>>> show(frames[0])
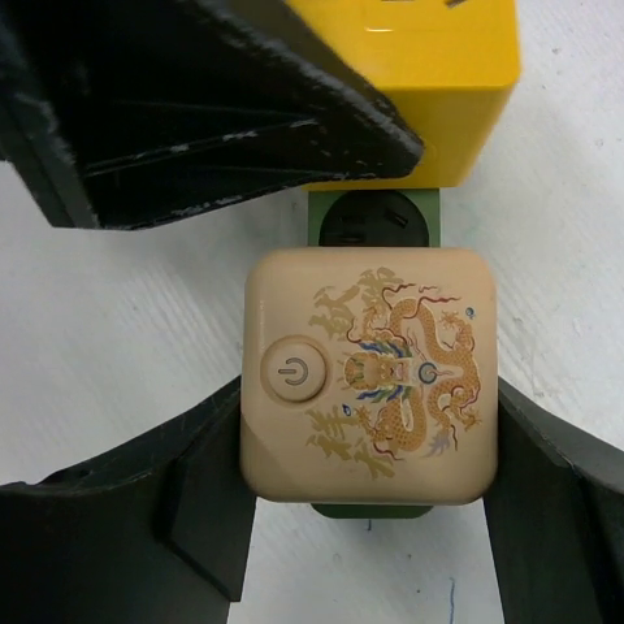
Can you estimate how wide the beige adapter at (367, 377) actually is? 55 millimeters.
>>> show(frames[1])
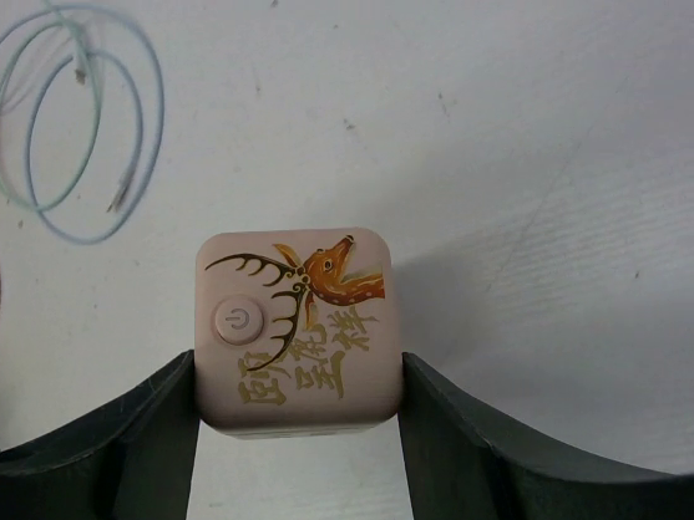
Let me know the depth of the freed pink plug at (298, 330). 128 millimeters.
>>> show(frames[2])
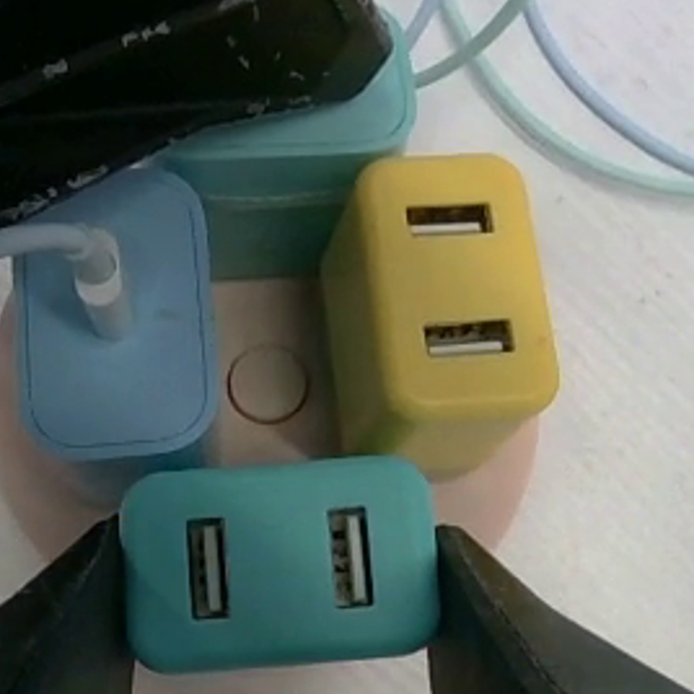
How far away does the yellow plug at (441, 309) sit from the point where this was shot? 141 millimeters.
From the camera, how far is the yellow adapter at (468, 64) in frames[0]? 113 millimeters.
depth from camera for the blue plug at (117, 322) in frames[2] 136 millimeters.
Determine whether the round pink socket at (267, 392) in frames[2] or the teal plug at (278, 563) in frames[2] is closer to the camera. The teal plug.
